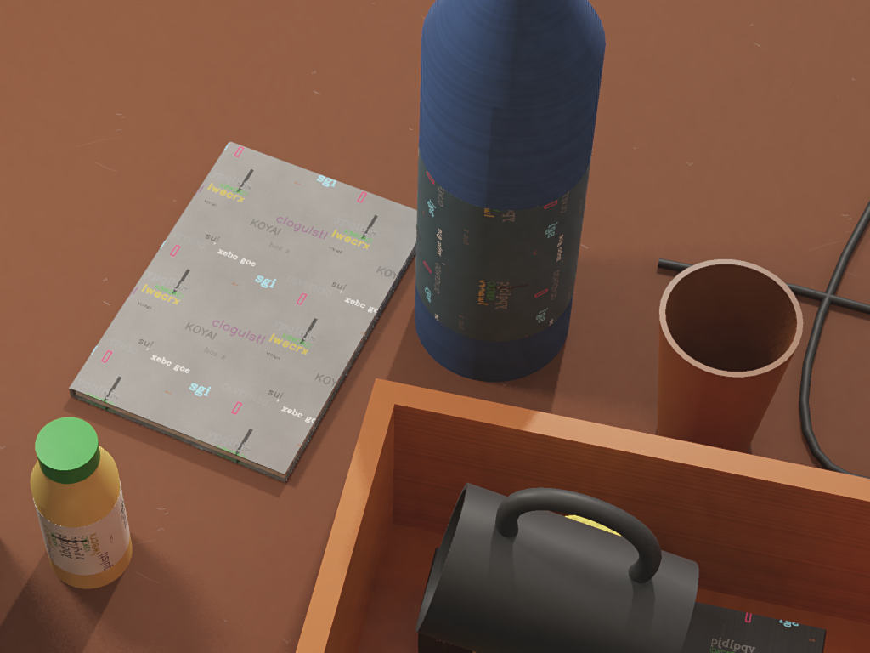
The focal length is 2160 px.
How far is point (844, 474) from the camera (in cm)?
103.0
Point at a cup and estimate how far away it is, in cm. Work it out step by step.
Position in the image: (727, 337)
Edge pixels: (658, 339), (787, 366)
Apparent size = sqrt((787 - 658)^2 + (366 - 339)^2) = 132 px
True size ≈ 6.5 cm
Depth = focal length * true size / apparent size = 2160 * 6.5 / 132 = 106.4 cm
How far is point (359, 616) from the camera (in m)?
1.079
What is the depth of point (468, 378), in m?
1.200
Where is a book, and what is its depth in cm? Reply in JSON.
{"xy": [251, 311], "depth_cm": 121.1}
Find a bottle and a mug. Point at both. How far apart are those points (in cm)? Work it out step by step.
Bottle: pixel (80, 505), depth ≈ 105.6 cm
Mug: pixel (554, 578), depth ≈ 95.5 cm
Difference in the image plane ≈ 22.7 cm
Depth difference = 105.6 - 95.5 = 10.1 cm
Total distance = sqrt(difference in the image plane^2 + depth difference^2) = sqrt(22.7^2 + 10.1^2) = 24.8 cm
